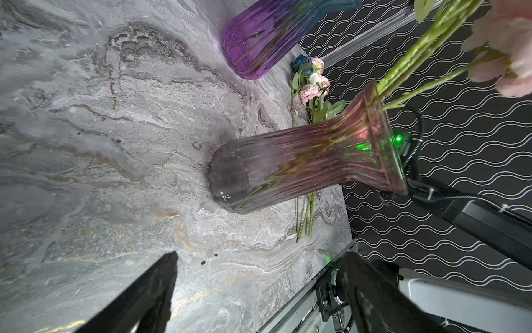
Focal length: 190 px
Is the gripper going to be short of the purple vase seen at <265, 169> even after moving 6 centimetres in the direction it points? Yes.
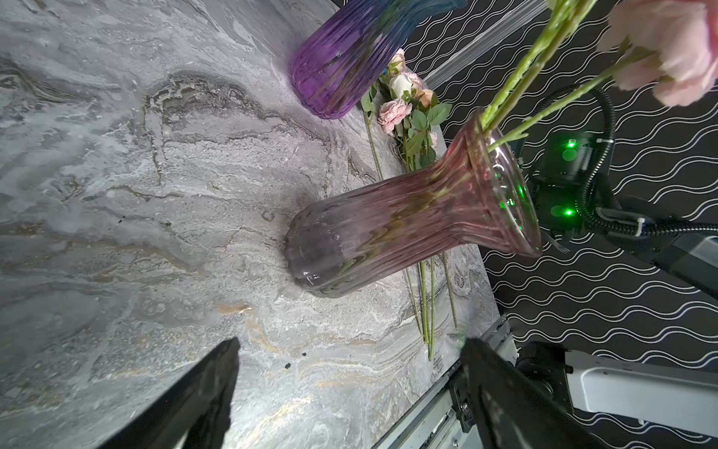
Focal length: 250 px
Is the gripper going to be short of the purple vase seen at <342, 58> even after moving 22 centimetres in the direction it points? Yes.
